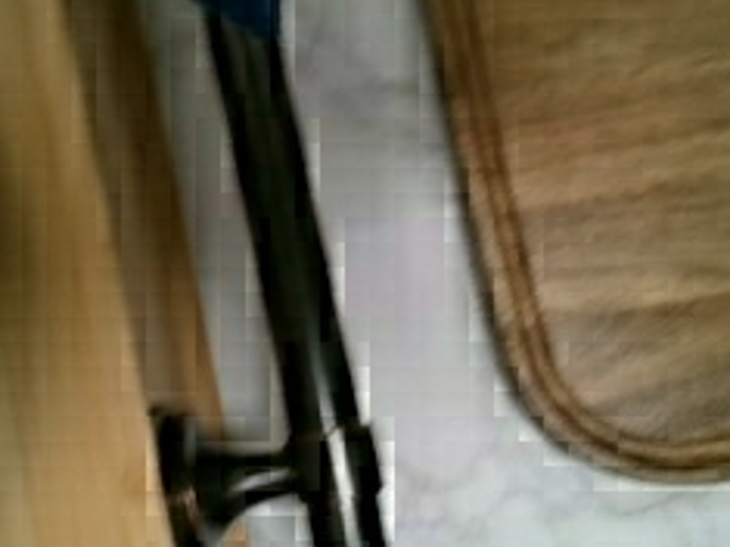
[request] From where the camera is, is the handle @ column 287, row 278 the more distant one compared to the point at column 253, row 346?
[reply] no
